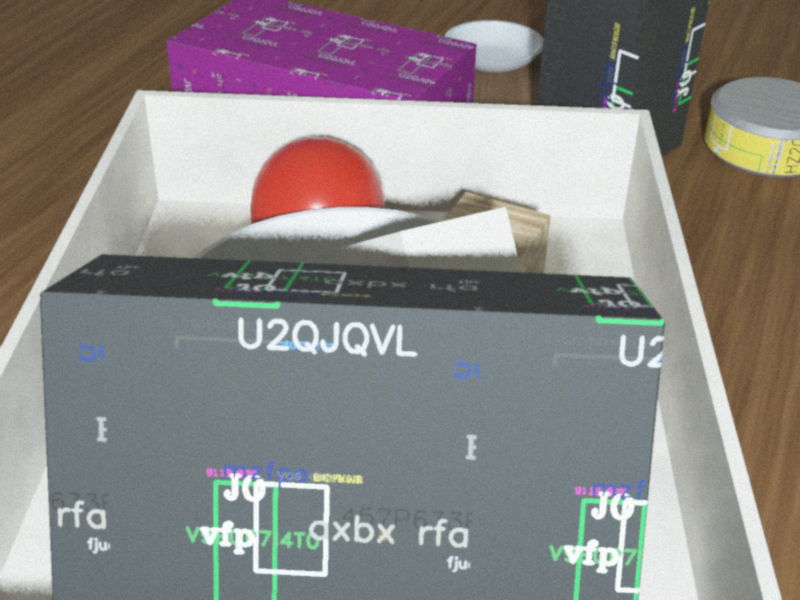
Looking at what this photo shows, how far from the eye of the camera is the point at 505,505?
1.167ft

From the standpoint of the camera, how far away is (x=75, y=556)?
0.366 metres

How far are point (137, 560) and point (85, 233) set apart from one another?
22.9 centimetres

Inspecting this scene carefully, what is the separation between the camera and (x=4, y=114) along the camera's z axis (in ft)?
2.562

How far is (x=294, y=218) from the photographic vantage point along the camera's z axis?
0.553 m

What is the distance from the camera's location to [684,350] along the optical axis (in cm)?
49.7

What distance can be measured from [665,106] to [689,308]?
0.264 m

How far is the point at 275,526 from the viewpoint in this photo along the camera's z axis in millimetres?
361

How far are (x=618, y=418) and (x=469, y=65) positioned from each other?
44.1 centimetres

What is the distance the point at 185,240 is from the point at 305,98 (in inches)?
4.33

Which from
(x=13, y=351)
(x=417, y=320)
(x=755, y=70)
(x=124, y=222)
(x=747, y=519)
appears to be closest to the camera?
(x=417, y=320)

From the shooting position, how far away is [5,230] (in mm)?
665

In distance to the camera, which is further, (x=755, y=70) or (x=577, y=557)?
(x=755, y=70)

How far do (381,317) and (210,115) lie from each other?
346 mm

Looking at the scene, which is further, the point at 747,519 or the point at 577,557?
the point at 747,519

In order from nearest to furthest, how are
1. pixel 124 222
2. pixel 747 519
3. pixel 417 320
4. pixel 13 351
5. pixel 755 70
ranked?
1. pixel 417 320
2. pixel 747 519
3. pixel 13 351
4. pixel 124 222
5. pixel 755 70

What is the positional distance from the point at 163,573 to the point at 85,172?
1.359ft

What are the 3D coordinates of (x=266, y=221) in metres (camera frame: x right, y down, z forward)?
(-0.066, -0.039, 0.549)

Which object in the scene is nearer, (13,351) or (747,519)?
(747,519)

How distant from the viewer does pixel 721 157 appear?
0.739 meters

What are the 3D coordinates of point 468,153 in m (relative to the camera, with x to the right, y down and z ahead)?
(0.041, -0.087, 0.658)

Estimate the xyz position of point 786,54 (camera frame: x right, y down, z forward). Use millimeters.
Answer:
(309, -196, 882)

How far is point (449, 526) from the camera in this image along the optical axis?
1.175 feet
